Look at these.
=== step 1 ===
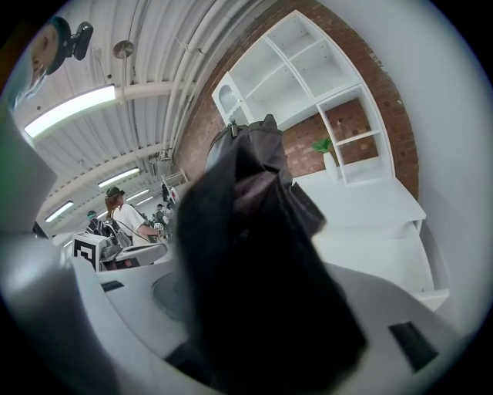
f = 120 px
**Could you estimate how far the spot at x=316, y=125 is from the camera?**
It's about 30.2 inches away.

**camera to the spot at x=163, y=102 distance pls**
59.5 inches or so.

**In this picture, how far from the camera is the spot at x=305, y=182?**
About 38.4 inches.

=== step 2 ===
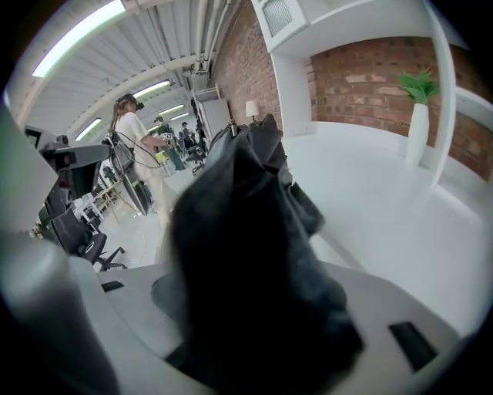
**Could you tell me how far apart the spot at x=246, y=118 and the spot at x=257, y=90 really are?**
About 23.7 inches.

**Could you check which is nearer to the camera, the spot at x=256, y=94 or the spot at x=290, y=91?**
The closer one is the spot at x=290, y=91.

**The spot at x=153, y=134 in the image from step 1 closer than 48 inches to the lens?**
no

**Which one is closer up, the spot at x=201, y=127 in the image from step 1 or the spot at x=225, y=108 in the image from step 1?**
The spot at x=225, y=108 in the image from step 1 is nearer.

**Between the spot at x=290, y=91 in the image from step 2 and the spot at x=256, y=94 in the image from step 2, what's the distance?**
~37.3 inches

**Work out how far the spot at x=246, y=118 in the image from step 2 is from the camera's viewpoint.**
Maybe 66.8 inches.

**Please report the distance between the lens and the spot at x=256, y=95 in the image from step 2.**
Close to 46.5 inches.

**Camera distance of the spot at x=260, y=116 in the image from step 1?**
It's about 32.2 inches away.

